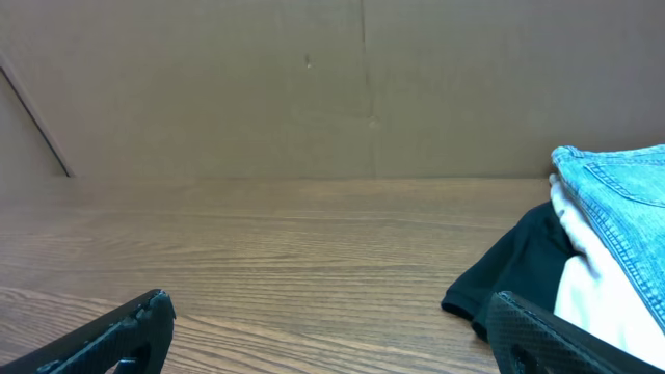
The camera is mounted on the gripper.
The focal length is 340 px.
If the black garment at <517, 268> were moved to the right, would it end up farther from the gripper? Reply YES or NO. YES.
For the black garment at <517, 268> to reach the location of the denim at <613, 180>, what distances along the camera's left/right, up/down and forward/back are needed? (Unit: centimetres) right 13.0 / up 9.1 / forward 3.6
